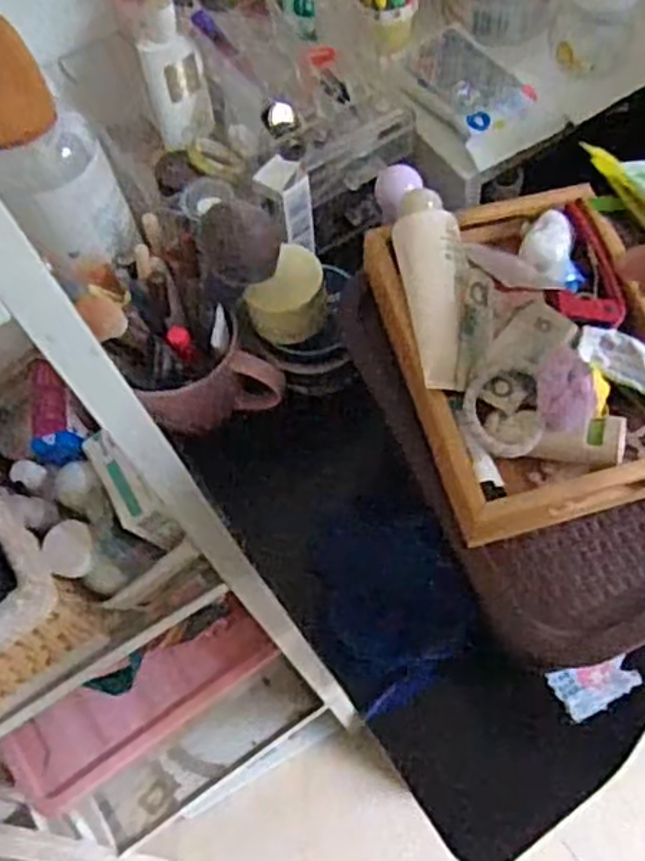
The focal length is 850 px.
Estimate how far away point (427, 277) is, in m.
0.467
